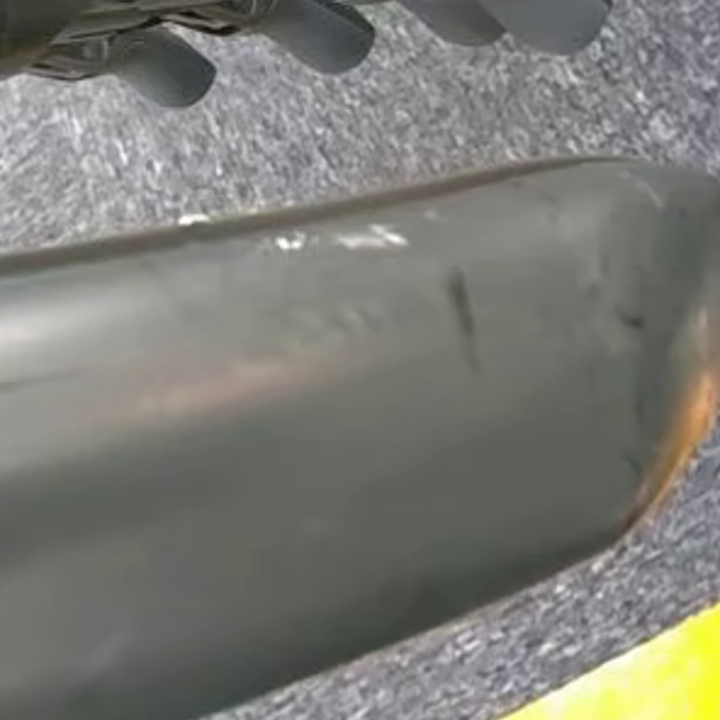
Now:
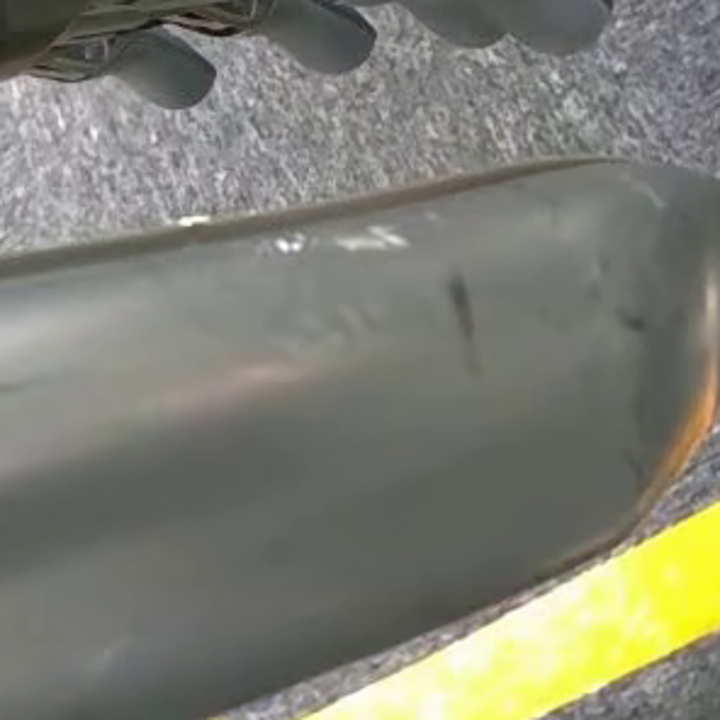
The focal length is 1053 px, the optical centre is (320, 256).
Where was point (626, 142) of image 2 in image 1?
[719, 161]
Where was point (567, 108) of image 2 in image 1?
[655, 128]
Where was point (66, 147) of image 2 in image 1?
[131, 178]
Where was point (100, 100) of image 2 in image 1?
[165, 131]
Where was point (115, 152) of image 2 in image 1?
[181, 182]
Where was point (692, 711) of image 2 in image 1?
out of view
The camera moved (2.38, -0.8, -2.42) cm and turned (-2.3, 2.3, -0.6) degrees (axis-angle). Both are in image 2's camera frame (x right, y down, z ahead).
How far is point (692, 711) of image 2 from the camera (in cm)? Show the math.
In image 1: out of view, so can't triangulate
Depth by eye ≈ 56.0 cm
